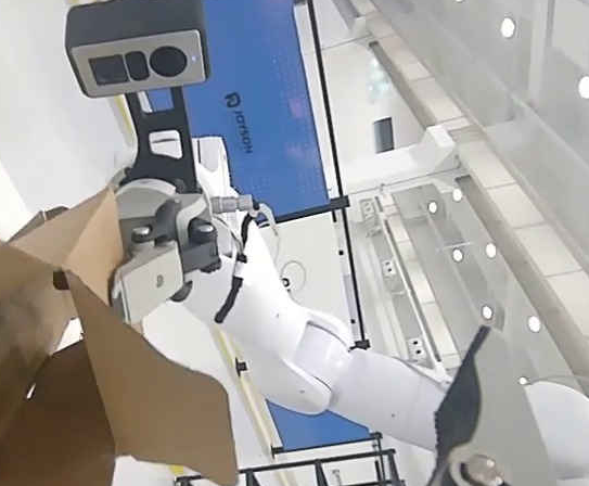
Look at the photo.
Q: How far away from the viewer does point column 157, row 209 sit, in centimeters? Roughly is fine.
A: around 26cm
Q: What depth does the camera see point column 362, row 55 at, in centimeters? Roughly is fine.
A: around 664cm
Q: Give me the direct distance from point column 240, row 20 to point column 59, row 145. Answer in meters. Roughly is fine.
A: around 1.29m
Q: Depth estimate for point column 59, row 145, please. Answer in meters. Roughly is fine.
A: around 2.14m
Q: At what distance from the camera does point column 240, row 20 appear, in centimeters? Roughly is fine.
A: around 291cm
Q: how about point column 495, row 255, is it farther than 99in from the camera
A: yep
